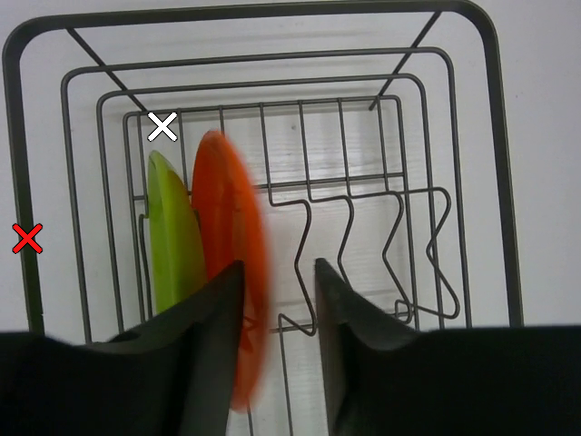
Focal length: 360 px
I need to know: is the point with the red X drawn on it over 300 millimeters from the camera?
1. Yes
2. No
2
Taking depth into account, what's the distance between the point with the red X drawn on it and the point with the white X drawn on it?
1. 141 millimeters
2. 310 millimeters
1
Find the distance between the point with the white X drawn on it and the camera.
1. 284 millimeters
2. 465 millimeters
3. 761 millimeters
1
